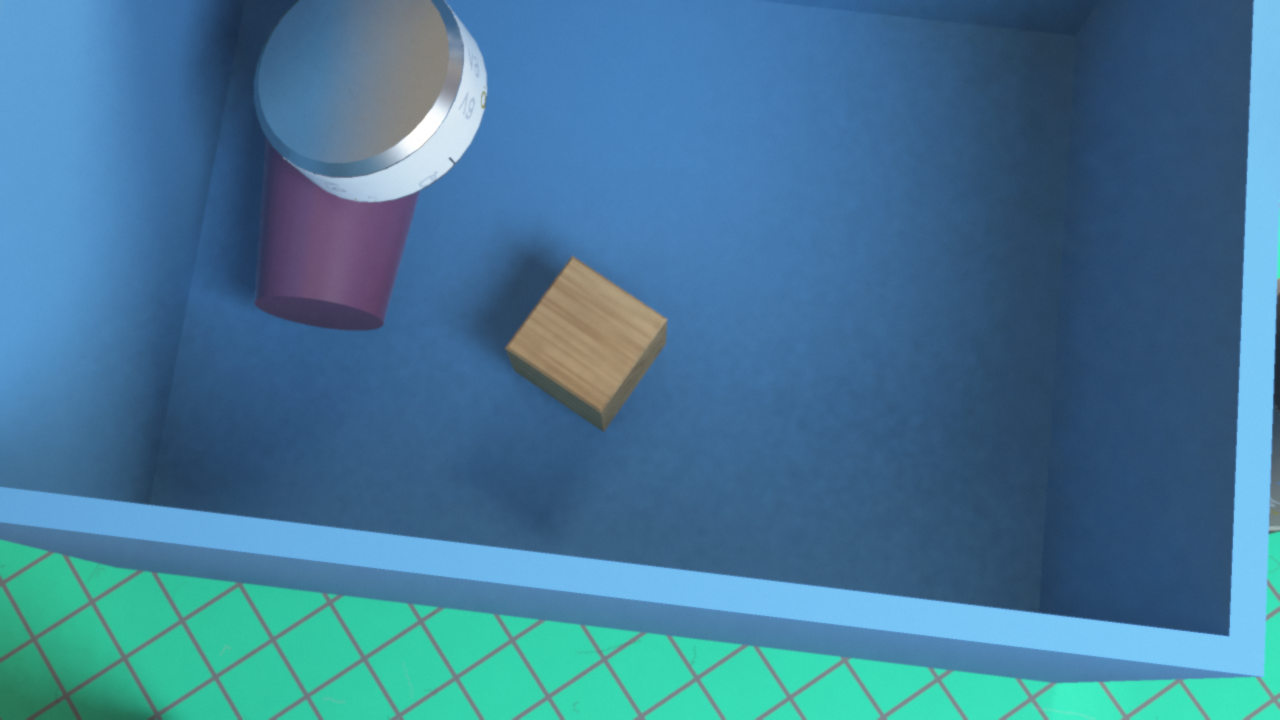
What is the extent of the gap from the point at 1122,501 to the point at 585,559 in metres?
0.217

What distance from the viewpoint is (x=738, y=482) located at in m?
0.656

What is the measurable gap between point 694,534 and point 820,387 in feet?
0.276

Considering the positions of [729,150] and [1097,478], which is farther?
[729,150]

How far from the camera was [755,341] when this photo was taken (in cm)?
66.9

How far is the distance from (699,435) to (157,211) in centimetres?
24.4

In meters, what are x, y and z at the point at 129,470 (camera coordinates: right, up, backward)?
(-0.209, -0.045, -0.626)

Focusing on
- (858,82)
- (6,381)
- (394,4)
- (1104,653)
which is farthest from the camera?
(858,82)

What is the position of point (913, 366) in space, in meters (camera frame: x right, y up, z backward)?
(0.119, -0.003, -0.666)

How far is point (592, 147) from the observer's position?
688 millimetres

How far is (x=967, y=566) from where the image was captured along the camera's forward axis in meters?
0.648

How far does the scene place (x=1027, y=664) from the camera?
516 millimetres

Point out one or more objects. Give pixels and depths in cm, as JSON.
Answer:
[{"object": "block", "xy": [587, 343], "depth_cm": 62.0}]

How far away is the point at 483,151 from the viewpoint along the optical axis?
68.8 centimetres

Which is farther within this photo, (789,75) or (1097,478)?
(789,75)

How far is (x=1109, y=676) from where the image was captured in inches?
20.81

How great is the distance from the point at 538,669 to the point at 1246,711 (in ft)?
0.969

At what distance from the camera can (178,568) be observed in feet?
1.925
